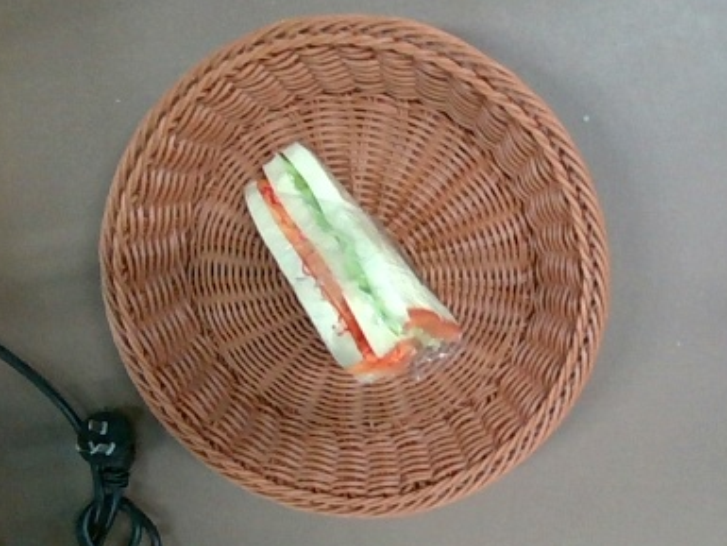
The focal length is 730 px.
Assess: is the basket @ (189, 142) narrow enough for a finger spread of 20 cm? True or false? false
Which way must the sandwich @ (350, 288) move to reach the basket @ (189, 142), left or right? left
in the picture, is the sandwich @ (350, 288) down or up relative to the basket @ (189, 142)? down
